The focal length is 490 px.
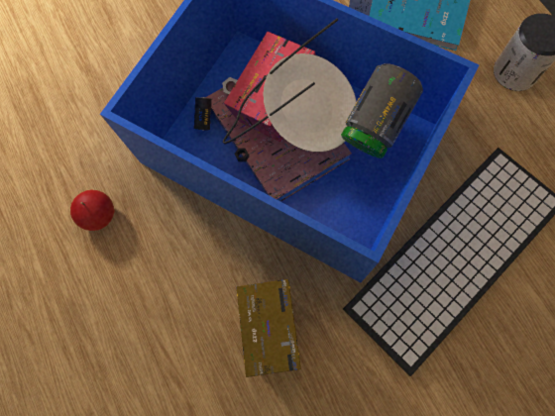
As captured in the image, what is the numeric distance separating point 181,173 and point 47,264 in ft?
0.858

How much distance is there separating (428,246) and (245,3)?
18.67 inches

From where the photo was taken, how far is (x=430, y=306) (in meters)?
0.697

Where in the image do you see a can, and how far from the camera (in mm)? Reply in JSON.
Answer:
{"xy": [531, 52], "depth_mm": 709}

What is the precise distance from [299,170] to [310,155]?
1.24 inches

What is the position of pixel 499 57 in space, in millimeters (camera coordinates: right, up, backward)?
(367, 248, -796)

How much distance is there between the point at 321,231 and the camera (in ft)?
1.897

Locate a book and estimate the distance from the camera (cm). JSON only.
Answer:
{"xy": [422, 4], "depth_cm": 84.3}

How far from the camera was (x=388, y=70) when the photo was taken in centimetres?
62.8

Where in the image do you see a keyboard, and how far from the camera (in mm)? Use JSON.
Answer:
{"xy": [453, 260], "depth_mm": 717}

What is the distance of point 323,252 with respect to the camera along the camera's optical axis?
0.670 meters

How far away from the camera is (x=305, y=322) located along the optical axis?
715 millimetres

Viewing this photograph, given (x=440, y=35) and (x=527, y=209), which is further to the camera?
(x=440, y=35)

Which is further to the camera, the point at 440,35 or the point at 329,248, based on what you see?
the point at 440,35

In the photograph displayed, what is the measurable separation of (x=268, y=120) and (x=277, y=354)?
12.78 inches

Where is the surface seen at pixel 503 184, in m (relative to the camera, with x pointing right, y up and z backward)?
(0.350, 0.036, -0.747)

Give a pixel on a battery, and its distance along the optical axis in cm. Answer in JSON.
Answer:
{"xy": [202, 113], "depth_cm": 77.6}

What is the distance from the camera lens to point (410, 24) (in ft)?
2.731

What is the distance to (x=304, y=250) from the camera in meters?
0.727

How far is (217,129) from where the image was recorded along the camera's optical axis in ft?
2.644
